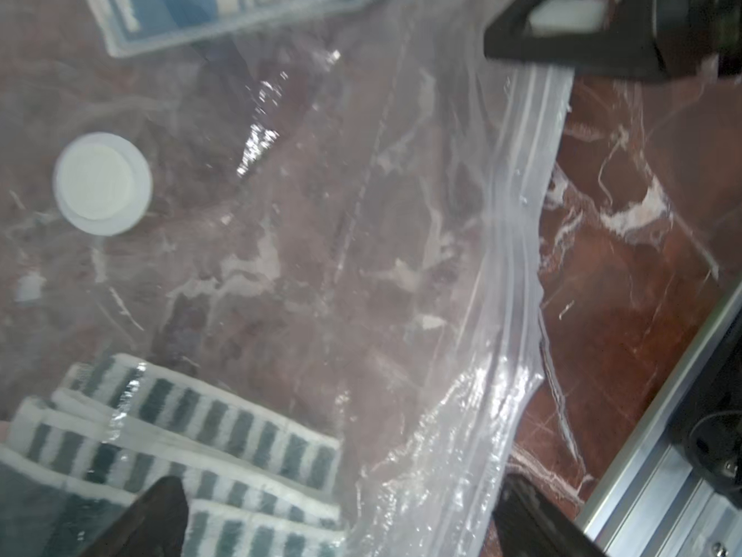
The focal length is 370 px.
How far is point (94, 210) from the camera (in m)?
0.23
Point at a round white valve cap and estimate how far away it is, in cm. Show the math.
Location: (102, 184)
Edge pixels: (102, 132), (102, 236)
Apparent span = 236 − 132 = 104 px
Actual span ≈ 6.5 cm
Depth = focal length × actual span ÷ apparent span = 370 × 6.5 ÷ 104 = 23.1 cm
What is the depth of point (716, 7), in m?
0.14
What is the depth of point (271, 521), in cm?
19.4
